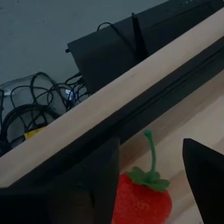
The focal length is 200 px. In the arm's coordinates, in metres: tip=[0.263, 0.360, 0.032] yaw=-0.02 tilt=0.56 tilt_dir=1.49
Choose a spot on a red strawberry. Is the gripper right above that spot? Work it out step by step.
Red strawberry: pixel (141, 198)
Spot straight below the gripper: (145, 151)
Error right in the picture ~ -0.004 m
Error up in the picture ~ -0.030 m
Picture right, in the arm's axes = (cos(yaw), sin(yaw)) = (cos(-0.02), sin(-0.02)) = (1.000, -0.020)
Picture up, in the arm's axes = (-sin(yaw), cos(yaw)) = (0.020, 1.000)
Move = error right * picture right + error up * picture up = -0.004 * (1.000, -0.020) + (-0.030) * (0.020, 1.000) = (-0.005, -0.030) m
Target = tip + move = (0.263, 0.360) + (-0.005, -0.030) = (0.258, 0.330) m
Length of the move = sqrt((-0.005)**2 + (-0.030)**2) = 0.030 m
Lined up (within 0.02 m)? 0.030 >= 0.02, so no
